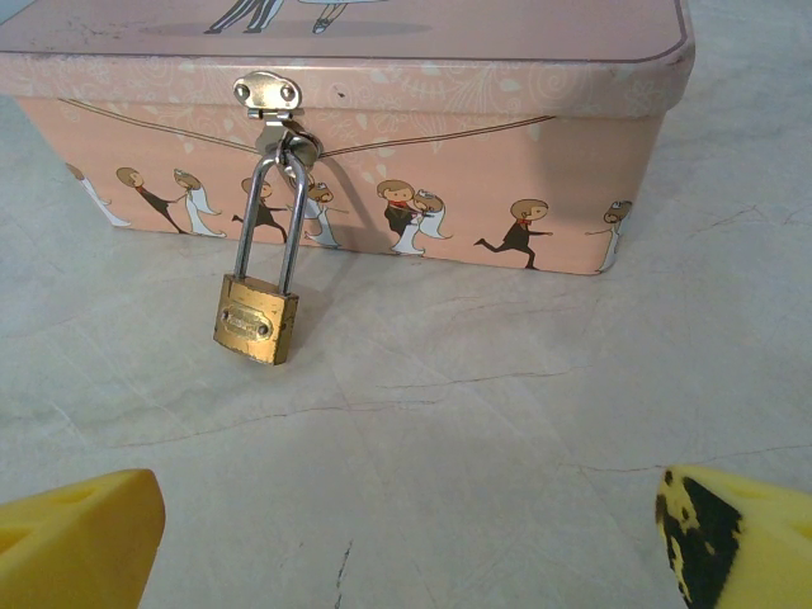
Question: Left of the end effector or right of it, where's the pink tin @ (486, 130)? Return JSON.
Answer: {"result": "right"}

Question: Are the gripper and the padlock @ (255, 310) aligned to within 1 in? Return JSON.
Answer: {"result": false}

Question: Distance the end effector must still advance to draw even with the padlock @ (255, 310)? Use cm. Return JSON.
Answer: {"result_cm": 8.9}

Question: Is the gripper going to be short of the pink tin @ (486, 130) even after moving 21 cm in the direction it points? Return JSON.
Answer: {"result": false}

